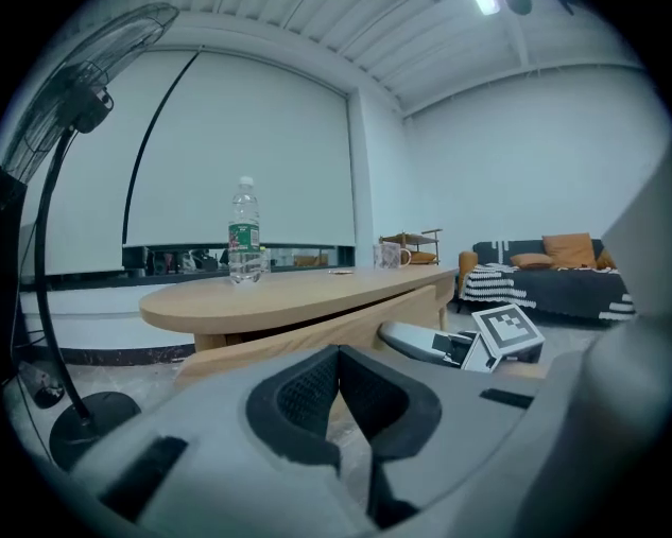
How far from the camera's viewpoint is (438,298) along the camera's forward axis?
446 mm

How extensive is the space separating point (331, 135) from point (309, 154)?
1.377 feet

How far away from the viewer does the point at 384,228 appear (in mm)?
1468

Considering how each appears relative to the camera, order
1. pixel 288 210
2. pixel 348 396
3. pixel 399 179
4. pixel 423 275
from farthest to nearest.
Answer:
pixel 399 179 > pixel 288 210 > pixel 423 275 > pixel 348 396

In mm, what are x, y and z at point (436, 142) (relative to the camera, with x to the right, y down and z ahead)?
(1375, -1735, 1629)

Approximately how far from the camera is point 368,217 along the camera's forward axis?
1404 mm

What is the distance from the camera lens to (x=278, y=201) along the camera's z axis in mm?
1081

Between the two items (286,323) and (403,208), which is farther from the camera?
(403,208)

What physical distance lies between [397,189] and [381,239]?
0.705 meters

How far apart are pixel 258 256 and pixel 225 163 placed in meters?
1.034

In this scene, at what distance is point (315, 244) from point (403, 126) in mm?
2393

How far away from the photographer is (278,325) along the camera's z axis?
0.130 m

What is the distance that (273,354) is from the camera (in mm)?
103

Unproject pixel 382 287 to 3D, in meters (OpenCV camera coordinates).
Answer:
(0.065, 0.025, 0.219)

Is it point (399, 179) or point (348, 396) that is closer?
point (348, 396)

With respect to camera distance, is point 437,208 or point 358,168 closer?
point 358,168

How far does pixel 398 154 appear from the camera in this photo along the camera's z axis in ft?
5.489

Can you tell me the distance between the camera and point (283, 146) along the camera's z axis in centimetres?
106.9

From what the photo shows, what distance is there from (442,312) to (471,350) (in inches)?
25.08

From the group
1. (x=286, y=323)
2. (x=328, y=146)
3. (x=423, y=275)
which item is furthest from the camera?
(x=328, y=146)

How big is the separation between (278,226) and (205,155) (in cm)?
71.9

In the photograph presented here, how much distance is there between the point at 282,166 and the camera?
108.0 cm

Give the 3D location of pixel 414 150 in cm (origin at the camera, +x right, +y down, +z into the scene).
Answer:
(114.3, -174.3, 187.9)
